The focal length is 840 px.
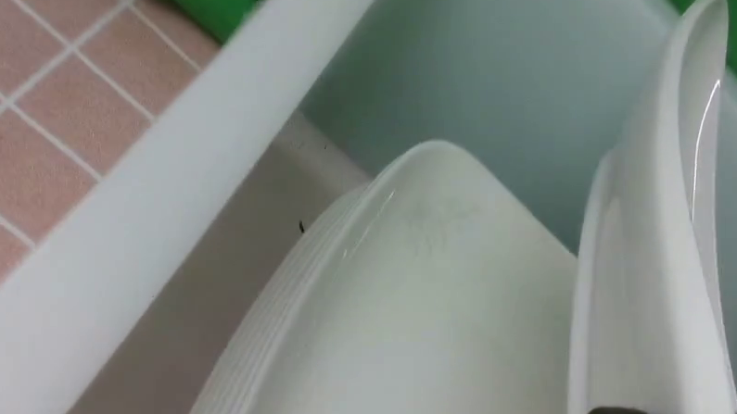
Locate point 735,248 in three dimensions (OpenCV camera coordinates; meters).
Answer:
(0.148, 0.017, 0.343)

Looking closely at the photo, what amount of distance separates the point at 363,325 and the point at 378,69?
0.465ft

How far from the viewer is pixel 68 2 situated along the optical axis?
0.364 m

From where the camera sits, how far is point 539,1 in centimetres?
31.1

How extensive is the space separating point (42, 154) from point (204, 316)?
89mm

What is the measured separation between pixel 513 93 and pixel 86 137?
172 millimetres

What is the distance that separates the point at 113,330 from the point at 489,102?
0.233m

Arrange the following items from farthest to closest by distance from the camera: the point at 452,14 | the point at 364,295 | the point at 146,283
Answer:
1. the point at 452,14
2. the point at 364,295
3. the point at 146,283

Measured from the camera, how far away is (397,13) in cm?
33.5

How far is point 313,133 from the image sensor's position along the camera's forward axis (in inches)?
15.47

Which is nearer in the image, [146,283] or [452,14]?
[146,283]

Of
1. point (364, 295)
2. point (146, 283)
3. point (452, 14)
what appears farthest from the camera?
point (452, 14)

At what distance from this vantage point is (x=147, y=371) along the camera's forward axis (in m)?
0.289

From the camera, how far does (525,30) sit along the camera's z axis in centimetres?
32.0

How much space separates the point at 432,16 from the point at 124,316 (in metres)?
0.219

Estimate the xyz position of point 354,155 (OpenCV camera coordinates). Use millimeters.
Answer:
(-7, -24, 392)

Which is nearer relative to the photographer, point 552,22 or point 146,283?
point 146,283

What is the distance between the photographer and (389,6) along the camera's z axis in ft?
1.096

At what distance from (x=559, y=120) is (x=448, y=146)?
0.058m

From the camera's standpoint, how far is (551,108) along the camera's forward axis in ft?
1.100

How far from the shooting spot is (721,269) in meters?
0.351

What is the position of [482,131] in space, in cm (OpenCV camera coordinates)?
(4.8, -3.1, 35.4)
